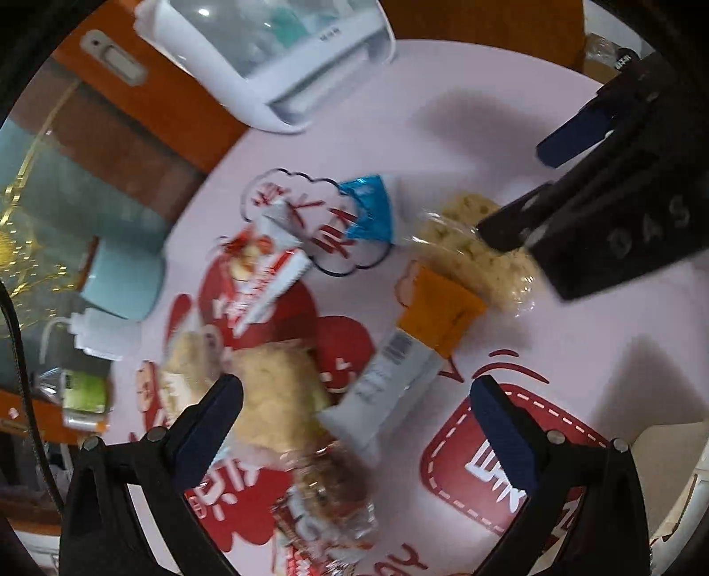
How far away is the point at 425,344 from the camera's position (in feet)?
0.52

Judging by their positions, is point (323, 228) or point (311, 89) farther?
point (311, 89)

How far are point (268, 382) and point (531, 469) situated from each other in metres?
0.15

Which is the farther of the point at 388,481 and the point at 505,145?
the point at 505,145

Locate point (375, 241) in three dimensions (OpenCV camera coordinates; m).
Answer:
(0.018, -0.048, 0.218)

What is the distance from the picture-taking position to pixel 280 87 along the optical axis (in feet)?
0.75

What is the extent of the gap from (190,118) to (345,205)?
33.5 cm

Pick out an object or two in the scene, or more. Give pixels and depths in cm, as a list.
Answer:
- orange-and-white packet (411, 350): 16.0 cm
- puffs (477, 252): 15.4 cm
- pale crumbly pack (274, 398): 16.1 cm
- brown snack pack (329, 496): 14.5 cm

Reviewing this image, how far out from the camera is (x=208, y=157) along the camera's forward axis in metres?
0.38

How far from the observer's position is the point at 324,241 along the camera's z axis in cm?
23.7

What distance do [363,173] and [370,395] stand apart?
20.0 cm

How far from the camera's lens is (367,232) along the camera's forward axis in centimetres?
19.7

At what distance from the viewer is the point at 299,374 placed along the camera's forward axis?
0.17 metres

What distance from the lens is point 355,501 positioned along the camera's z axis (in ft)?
0.48

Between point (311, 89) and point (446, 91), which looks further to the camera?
point (311, 89)

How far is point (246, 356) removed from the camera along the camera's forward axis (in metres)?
0.17

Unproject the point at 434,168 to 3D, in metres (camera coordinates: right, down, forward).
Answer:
(0.073, -0.118, 0.216)

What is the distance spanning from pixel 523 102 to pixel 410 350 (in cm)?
29.9
